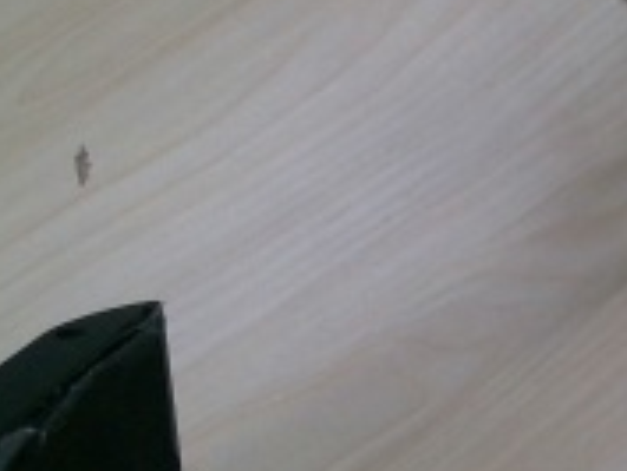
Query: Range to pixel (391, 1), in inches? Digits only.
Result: 12.3
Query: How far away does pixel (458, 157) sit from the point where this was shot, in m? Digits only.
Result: 0.290
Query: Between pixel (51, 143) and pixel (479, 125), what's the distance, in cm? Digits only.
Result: 17.0
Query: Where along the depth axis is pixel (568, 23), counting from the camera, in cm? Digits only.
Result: 29.1
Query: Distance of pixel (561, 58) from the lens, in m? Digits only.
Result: 0.289
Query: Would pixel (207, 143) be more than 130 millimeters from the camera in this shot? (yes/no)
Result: yes
